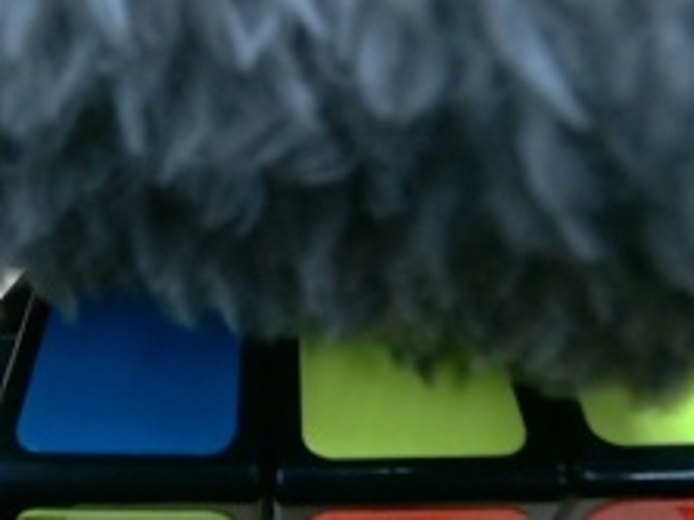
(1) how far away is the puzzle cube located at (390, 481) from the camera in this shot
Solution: around 6.0 centimetres
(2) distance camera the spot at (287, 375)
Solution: around 6.5 centimetres
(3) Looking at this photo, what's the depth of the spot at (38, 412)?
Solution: around 6.0 centimetres
